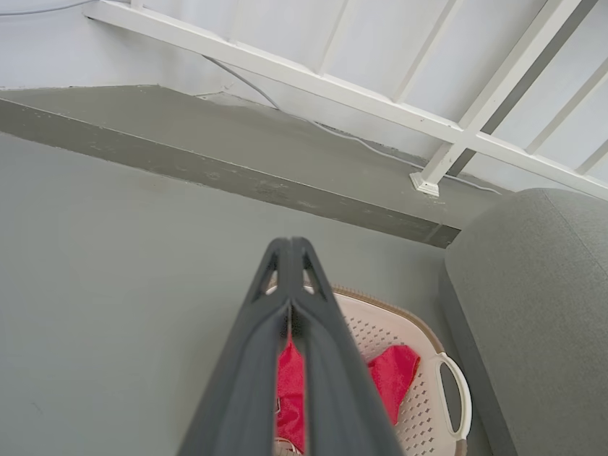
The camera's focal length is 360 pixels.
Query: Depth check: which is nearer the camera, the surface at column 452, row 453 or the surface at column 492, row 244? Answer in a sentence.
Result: That would be the surface at column 452, row 453.
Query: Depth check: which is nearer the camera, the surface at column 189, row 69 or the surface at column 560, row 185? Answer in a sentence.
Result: That would be the surface at column 189, row 69.
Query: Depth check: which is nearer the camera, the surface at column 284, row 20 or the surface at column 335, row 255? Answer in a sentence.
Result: That would be the surface at column 335, row 255.
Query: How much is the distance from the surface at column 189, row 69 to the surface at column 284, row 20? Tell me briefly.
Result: Looks like 11 inches.
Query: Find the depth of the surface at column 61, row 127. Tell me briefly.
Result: Around 25 inches.
